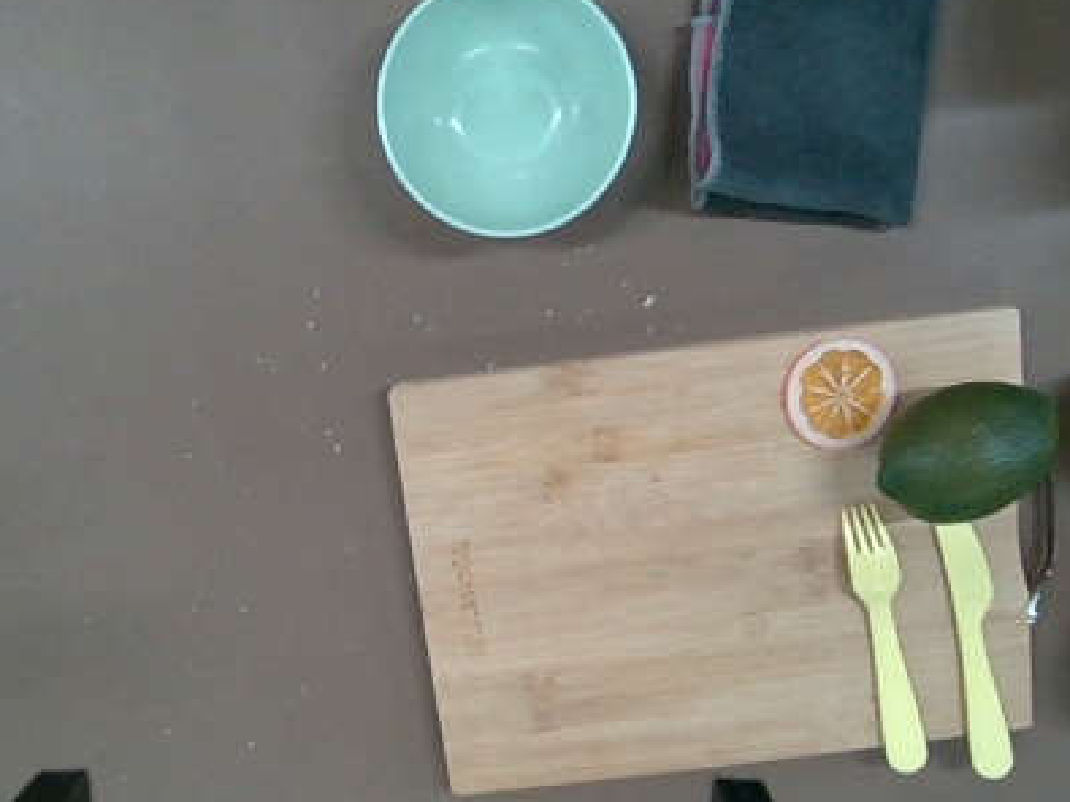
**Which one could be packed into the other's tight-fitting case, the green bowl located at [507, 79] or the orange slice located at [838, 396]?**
the orange slice

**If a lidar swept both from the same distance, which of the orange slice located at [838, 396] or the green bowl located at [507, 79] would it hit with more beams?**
the green bowl

